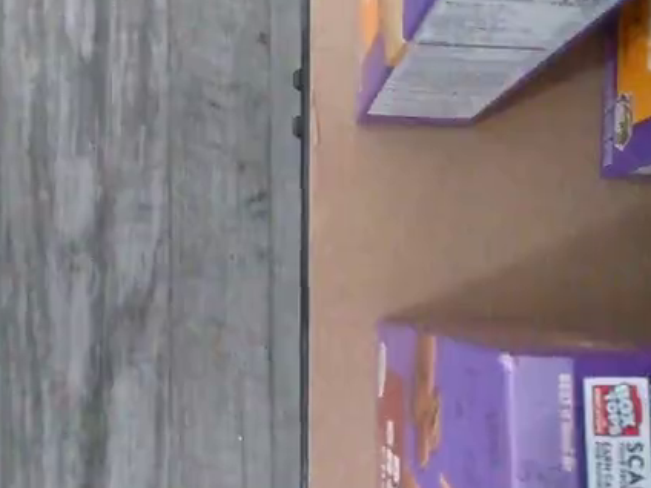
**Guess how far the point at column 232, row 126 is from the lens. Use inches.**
Estimated at 17.5 in.

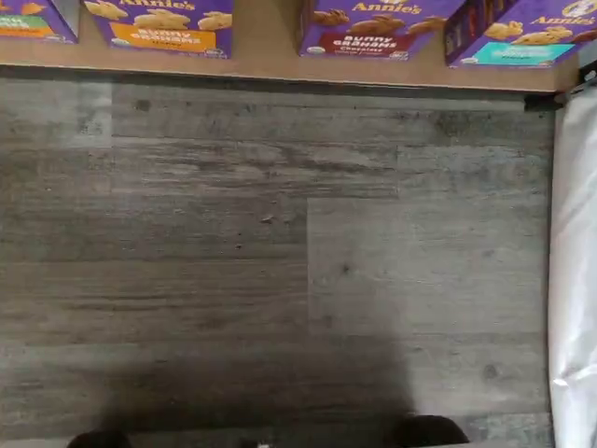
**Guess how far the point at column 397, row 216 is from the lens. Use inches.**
Estimated at 30.0 in.

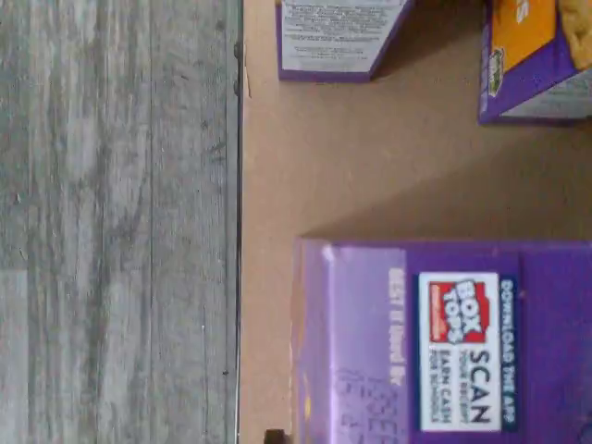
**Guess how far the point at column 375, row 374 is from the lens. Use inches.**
Estimated at 3.5 in.

